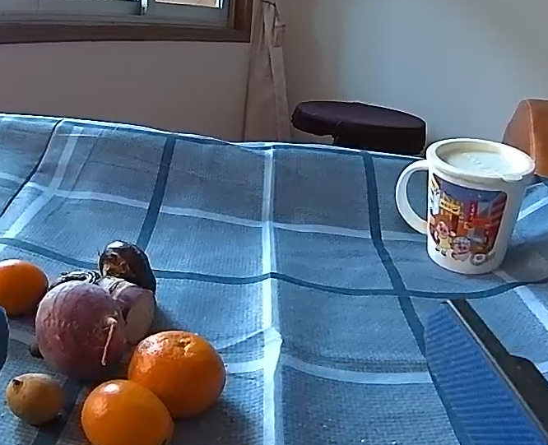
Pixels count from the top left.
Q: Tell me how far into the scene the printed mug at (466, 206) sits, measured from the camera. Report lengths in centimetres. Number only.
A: 39.0
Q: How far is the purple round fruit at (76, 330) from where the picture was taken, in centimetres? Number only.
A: 22.4
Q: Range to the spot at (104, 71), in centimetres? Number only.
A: 165.8
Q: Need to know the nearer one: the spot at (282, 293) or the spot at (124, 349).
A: spot at (124, 349)
